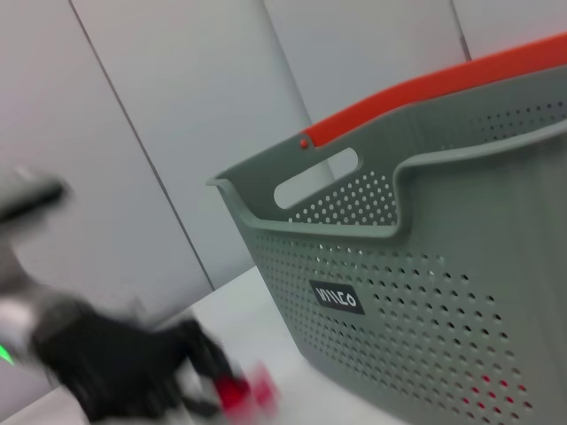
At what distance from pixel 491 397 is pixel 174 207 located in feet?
2.055

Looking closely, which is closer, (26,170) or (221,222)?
(26,170)

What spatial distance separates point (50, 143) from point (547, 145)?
0.699 m

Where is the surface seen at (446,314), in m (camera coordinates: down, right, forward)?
(0.053, 0.083, 0.285)

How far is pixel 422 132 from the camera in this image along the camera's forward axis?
1.891ft

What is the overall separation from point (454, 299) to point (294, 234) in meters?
0.127

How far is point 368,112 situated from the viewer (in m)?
0.585

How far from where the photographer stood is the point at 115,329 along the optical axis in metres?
0.408

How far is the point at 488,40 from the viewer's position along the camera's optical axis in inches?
19.81

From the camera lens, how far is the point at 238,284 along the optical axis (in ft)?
2.677

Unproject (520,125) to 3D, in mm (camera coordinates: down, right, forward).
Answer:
(-80, 208, 486)

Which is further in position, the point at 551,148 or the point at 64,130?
the point at 64,130

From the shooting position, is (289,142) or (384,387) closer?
(384,387)

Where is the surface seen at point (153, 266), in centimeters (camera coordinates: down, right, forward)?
(8.2, -20.8, 82.7)

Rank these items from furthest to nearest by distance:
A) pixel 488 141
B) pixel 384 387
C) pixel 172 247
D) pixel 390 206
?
1. pixel 172 247
2. pixel 390 206
3. pixel 488 141
4. pixel 384 387

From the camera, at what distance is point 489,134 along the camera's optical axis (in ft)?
1.694

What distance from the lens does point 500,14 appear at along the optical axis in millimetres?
480

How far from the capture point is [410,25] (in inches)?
23.18

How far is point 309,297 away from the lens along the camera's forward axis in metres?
0.413

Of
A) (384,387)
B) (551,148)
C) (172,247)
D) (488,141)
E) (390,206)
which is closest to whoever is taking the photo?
(551,148)

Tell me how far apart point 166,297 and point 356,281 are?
0.560 meters

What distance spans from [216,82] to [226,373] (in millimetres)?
543

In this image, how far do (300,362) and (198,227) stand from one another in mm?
387
